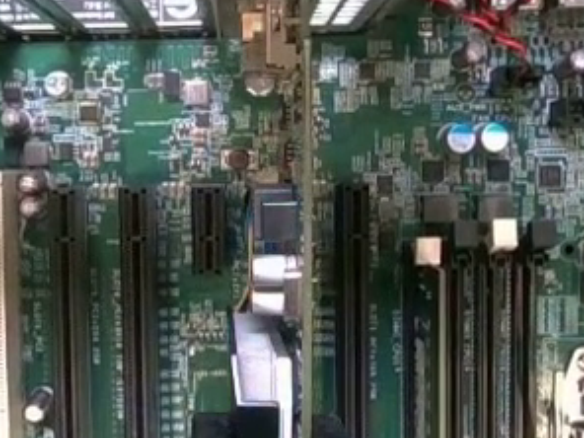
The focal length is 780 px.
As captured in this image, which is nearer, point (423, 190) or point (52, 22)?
point (52, 22)

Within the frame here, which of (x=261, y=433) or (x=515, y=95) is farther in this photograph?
(x=515, y=95)

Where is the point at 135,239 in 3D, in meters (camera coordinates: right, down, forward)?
(-0.044, 0.006, 0.214)

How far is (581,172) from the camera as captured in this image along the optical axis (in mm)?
229

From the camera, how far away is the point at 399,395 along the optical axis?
230 millimetres

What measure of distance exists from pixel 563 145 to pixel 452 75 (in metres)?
0.037

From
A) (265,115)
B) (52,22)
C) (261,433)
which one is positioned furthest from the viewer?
(265,115)

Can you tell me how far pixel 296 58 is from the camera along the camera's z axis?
20.6 cm

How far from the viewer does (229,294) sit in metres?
0.224

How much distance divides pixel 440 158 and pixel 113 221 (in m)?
0.095

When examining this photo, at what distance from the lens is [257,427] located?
0.144 meters

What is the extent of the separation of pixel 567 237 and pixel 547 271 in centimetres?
1.1

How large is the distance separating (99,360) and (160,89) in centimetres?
8.0

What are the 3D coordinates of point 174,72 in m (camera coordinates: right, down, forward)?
(-0.034, -0.042, 0.219)

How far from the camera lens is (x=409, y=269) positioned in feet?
0.743

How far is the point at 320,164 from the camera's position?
8.81 inches

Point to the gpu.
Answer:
(265,312)

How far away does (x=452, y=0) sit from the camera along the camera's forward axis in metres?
0.212
